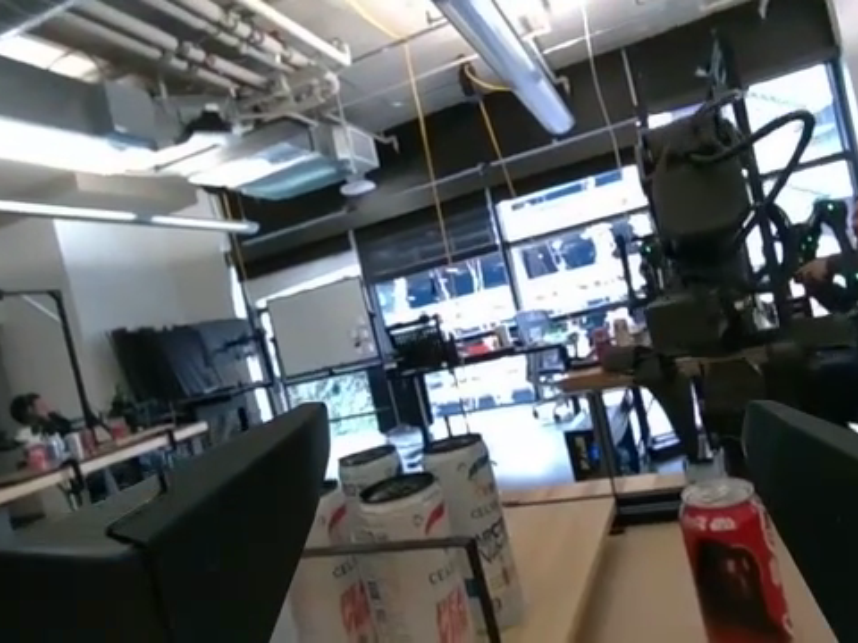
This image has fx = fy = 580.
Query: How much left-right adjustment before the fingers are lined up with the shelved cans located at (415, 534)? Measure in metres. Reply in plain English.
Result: Around 0.054 metres to the left.
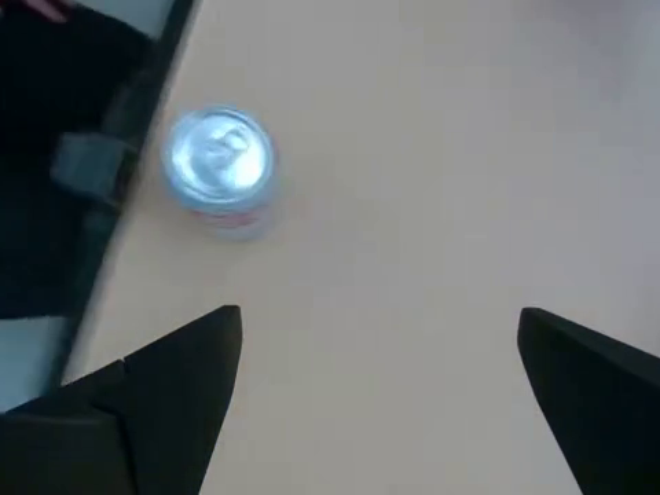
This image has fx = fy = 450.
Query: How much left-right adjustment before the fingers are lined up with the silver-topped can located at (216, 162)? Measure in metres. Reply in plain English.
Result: Around 0.077 metres to the left.
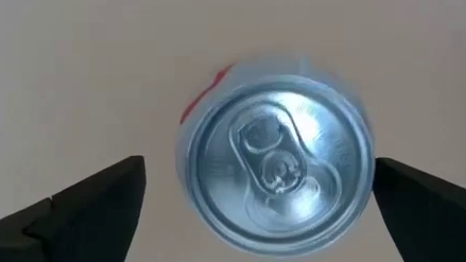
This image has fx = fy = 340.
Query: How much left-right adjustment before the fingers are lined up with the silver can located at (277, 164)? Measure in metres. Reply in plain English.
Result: Around 0.003 metres to the right.
